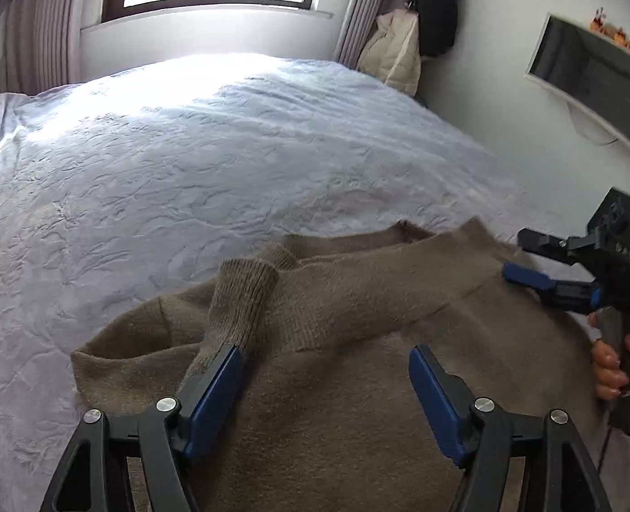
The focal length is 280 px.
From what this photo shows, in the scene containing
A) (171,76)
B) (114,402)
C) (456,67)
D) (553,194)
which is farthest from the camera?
(456,67)

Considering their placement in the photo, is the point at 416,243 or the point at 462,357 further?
the point at 416,243

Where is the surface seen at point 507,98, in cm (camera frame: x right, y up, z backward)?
(97.0, 83.5, -100.4)

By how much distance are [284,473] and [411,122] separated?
0.66 metres

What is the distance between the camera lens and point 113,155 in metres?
0.31

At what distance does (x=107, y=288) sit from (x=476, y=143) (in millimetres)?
710

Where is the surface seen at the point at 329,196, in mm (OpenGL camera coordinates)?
(15, 63, -290)

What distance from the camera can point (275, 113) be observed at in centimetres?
46.1

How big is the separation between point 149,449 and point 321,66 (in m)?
1.31

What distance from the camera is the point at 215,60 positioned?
810 mm

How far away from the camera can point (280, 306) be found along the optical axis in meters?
0.18

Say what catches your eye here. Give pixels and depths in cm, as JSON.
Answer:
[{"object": "ribbed cuff", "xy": [244, 301], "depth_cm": 16.2}, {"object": "brown knitted sweater", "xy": [368, 396], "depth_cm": 14.4}, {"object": "pale lilac embossed bedspread", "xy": [165, 170], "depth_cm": 29.6}]

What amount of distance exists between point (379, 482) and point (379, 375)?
2.59 inches

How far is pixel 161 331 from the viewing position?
0.518 feet

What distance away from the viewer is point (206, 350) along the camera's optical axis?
13.9 centimetres

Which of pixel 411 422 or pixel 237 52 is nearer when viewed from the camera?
pixel 411 422

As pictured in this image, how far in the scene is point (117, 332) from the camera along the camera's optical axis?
0.15 m

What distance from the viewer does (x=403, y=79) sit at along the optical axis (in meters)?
1.30
